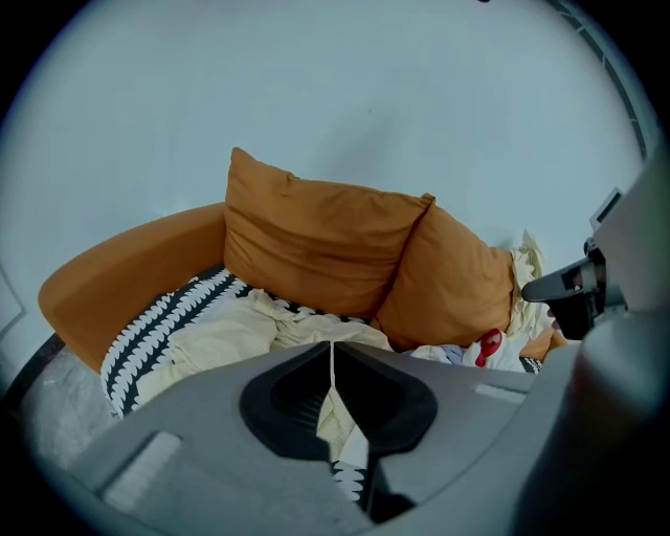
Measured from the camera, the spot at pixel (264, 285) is thirty-eight centimetres away.
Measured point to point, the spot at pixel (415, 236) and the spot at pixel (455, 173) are thirty-four centimetres apart.
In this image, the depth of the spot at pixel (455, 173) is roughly thirty-nine centimetres.
